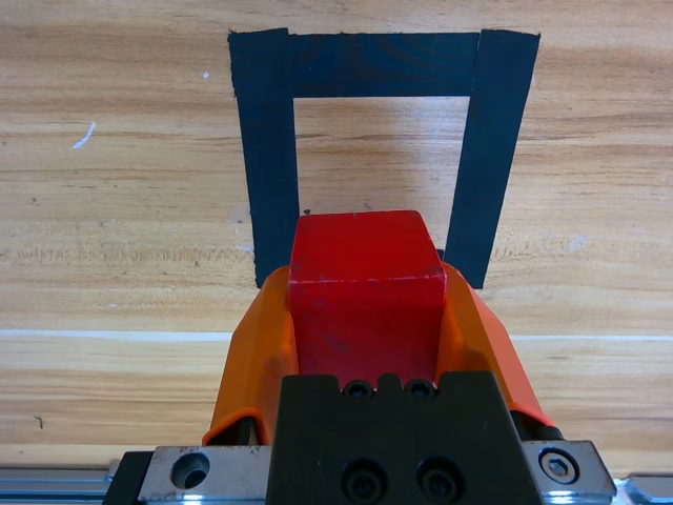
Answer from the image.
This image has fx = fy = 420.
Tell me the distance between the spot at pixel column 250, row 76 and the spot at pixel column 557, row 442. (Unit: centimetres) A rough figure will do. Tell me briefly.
~14 cm
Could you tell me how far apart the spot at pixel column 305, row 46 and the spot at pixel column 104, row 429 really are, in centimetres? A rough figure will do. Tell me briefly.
approx 24 cm
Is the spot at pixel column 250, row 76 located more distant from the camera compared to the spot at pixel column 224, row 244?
No
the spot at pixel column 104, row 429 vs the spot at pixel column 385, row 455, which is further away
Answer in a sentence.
That's the spot at pixel column 104, row 429.
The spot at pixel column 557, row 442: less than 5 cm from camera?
No
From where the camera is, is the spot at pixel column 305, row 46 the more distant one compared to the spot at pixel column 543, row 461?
Yes
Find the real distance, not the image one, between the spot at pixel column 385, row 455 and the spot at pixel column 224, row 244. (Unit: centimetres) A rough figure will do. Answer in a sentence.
I'd say 13 cm.
